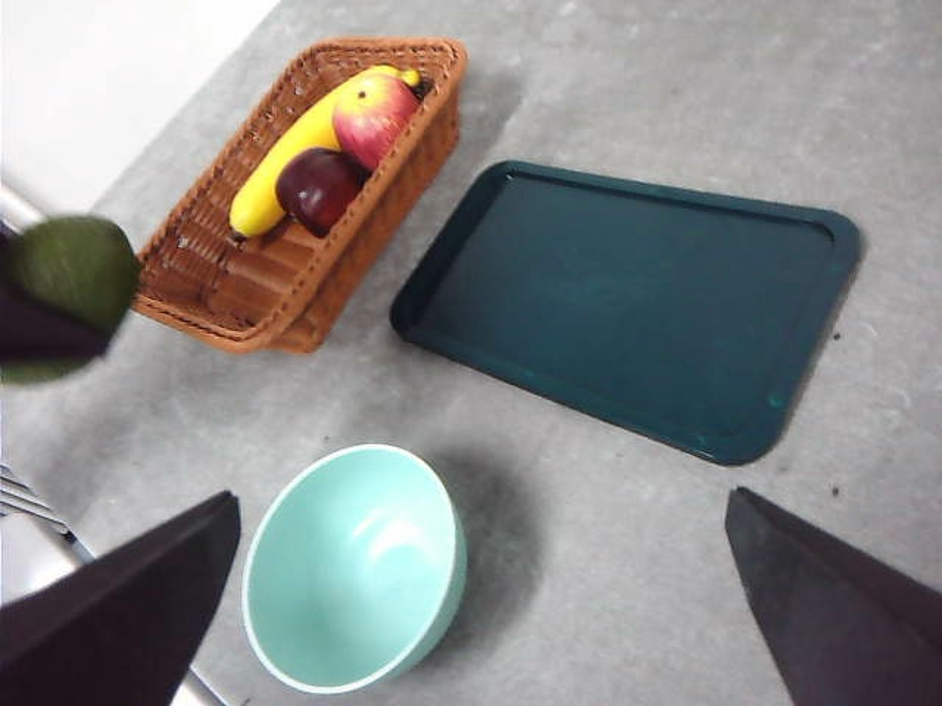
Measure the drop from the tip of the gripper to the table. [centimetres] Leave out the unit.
22.8
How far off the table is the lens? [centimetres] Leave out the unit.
34.0
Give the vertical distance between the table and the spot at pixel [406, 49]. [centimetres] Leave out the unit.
5.8
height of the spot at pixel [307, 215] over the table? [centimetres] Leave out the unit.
4.9
